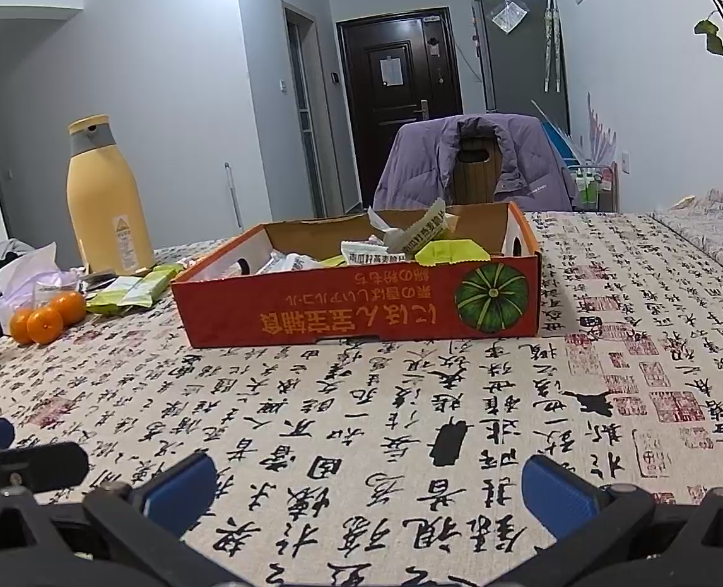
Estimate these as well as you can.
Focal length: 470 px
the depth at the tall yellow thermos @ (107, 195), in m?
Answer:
Estimated at 0.731 m.
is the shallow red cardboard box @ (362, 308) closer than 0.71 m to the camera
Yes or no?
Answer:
yes
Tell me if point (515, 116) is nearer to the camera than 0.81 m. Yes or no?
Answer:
no
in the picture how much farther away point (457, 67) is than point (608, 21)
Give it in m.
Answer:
by 2.820 m
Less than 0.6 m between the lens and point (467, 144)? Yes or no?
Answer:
no
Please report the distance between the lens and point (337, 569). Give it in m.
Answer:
About 0.186 m from the camera.
